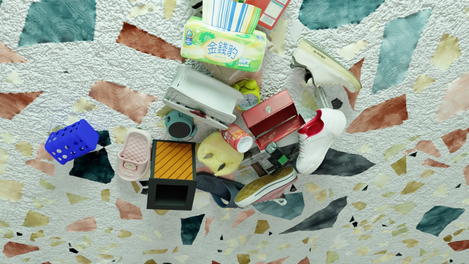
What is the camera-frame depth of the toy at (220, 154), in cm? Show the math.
Edges: (203, 140), (235, 170)
Physical size parallel to the image plane ≈ 14.3 cm
Size in the image = √((235 − 203)² + (170 − 140)²) = 44 px
Focal length ≈ 340 px
Distance = focal length × physical size ÷ size in the image = 340 × 14.3 ÷ 44 = 110.5 cm
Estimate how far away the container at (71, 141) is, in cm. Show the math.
Edges: (47, 152), (95, 130)
Physical size parallel to the image plane ≈ 15.7 cm
Size in the image = √((95 − 47)² + (152 − 130)²) = 53 px
Distance = focal length × physical size ÷ size in the image = 340 × 15.7 ÷ 53 = 100.7 cm
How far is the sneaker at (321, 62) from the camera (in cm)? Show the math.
Edges: (297, 45), (358, 91)
Physical size parallel to the image plane ≈ 21.6 cm
Size in the image = √((358 − 297)² + (91 − 45)²) = 76 px
Distance = focal length × physical size ÷ size in the image = 340 × 21.6 ÷ 76 = 96.6 cm
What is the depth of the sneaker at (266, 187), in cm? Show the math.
Edges: (234, 201), (297, 176)
Physical size parallel to the image plane ≈ 23.8 cm
Size in the image = √((297 − 234)² + (201 − 176)²) = 68 px
Distance = focal length × physical size ÷ size in the image = 340 × 23.8 ÷ 68 = 119.0 cm
